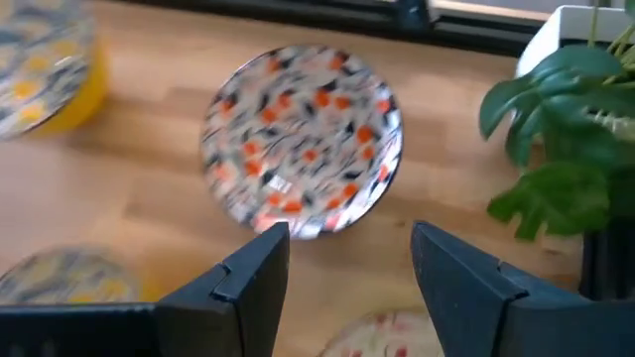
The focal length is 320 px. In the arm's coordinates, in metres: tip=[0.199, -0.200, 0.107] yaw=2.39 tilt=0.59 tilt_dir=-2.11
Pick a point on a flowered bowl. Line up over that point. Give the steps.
Flowered bowl: pixel (303, 139)
Spot straight below the gripper: (362, 243)
Gap right in the image: about -0.036 m
Gap up in the image: about 0.066 m
Image right, in the arm's axes = (cos(yaw), sin(yaw)) = (cos(2.39), sin(2.39)) = (-0.731, 0.683)
Image up, in the arm's axes = (-sin(yaw), cos(yaw)) = (-0.683, -0.731)
Move = gap right * image right + gap up * image up = -0.036 * (-0.731, 0.683) + 0.066 * (-0.683, -0.731) = (-0.019, -0.073) m
Target = tip + move = (0.199, -0.200) + (-0.019, -0.073) = (0.180, -0.273) m
Length of the move = sqrt((-0.019)^2 + (-0.073)^2) = 0.075 m
Already lined up (within 0.02 m)? 0.075 >= 0.02, so no
